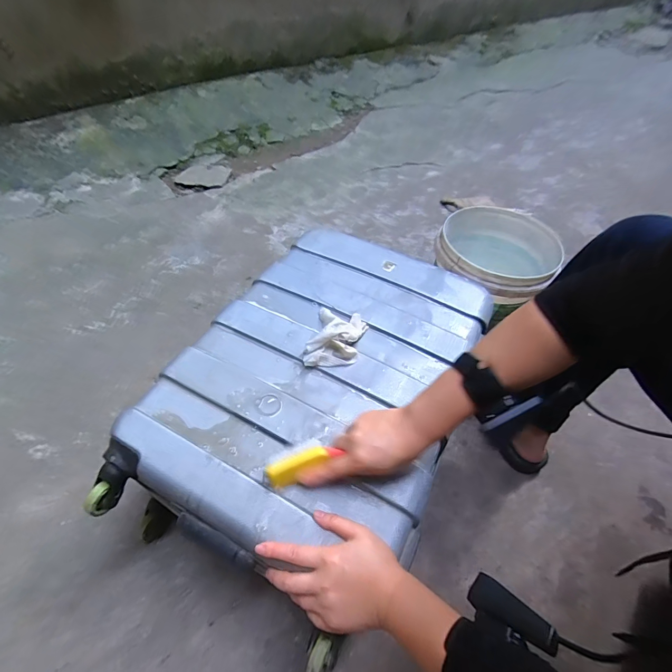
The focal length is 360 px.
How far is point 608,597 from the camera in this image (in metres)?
0.599

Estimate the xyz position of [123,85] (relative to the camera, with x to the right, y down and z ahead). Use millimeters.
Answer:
(-823, -972, 1393)

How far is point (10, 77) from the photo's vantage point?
1.208 meters

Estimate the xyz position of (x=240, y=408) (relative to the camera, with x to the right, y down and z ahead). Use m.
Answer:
(-0.134, 0.101, 0.502)

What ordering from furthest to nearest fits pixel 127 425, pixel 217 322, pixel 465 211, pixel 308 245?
pixel 465 211 → pixel 308 245 → pixel 217 322 → pixel 127 425

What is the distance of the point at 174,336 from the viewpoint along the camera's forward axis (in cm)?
90.4

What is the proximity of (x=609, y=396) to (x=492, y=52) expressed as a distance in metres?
2.171

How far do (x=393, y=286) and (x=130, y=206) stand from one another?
101.4 cm

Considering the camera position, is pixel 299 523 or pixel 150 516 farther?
pixel 150 516

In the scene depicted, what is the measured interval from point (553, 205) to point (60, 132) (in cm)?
180.5

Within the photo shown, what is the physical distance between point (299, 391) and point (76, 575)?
0.491 metres

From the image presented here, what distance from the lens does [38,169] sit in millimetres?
1212

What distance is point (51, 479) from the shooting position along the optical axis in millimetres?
674

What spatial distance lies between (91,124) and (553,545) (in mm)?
1871

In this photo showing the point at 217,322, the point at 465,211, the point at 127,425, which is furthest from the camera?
the point at 465,211

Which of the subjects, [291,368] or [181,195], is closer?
[291,368]

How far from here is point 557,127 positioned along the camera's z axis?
1686 millimetres

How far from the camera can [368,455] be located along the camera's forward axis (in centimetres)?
40.8

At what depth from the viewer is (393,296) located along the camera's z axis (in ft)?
2.171

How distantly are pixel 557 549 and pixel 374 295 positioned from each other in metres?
0.554

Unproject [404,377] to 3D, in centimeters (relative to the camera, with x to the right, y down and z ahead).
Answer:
(10.6, 6.4, 55.1)

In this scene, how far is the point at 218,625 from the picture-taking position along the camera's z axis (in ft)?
1.853

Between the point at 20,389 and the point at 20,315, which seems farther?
the point at 20,315
